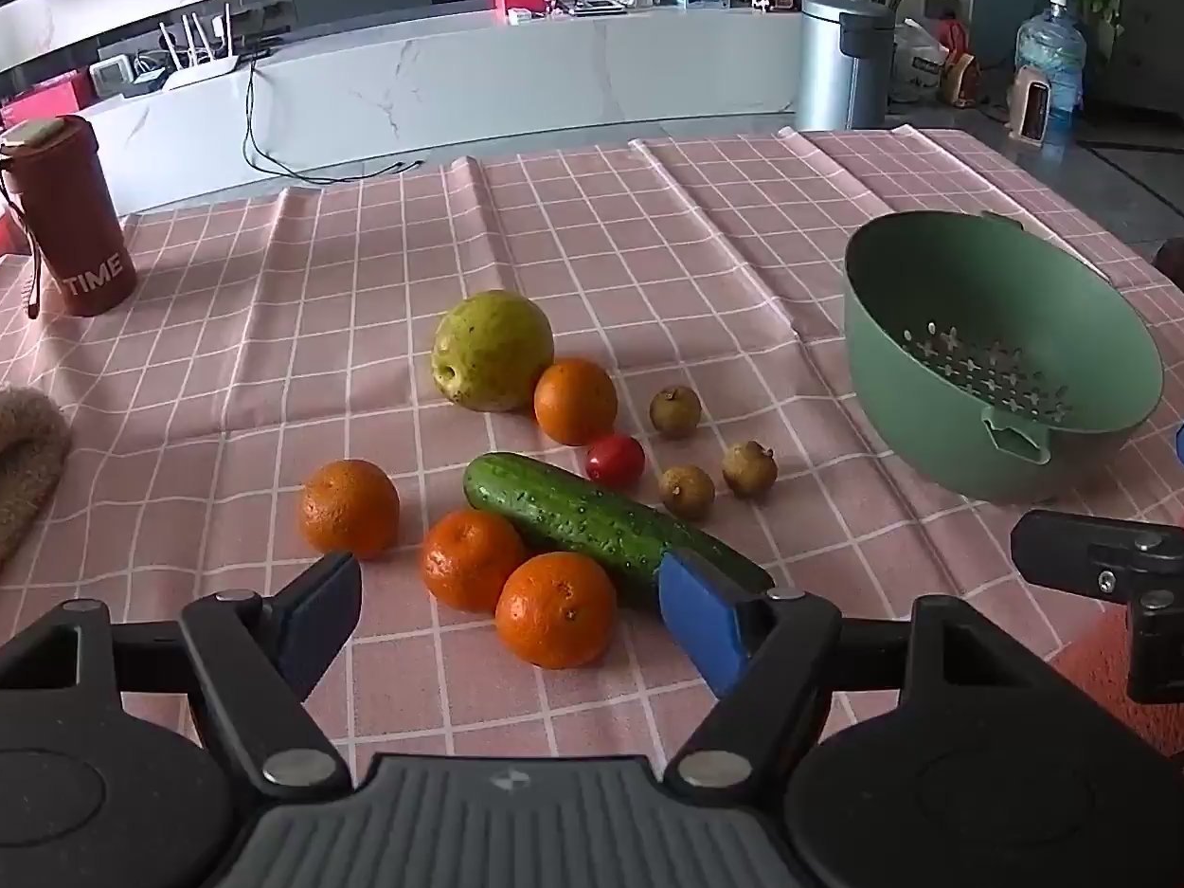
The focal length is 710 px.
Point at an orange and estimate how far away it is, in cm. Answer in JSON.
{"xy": [555, 614], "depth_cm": 24.6}
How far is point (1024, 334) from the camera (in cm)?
36.3
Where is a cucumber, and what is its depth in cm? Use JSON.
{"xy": [555, 507], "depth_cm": 29.0}
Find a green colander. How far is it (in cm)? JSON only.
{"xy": [997, 362], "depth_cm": 37.5}
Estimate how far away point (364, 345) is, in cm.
44.2
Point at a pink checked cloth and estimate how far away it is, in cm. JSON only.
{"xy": [271, 345], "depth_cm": 45.0}
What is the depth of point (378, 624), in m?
0.290
